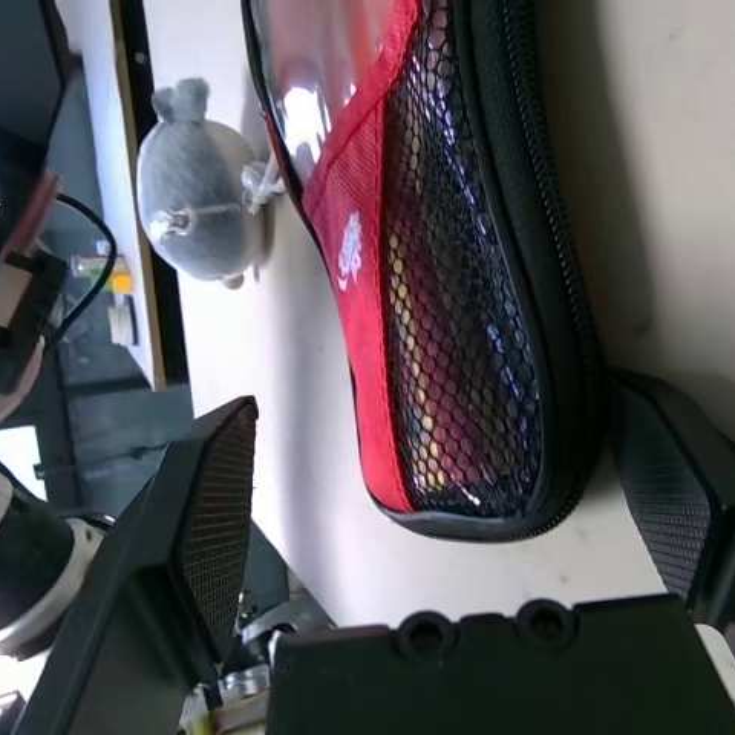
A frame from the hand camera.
The real width of the grey plush charm @ (199, 222) is roughly 56 millimetres.
Along its longest axis, the grey plush charm @ (199, 222) measures 106 millimetres.
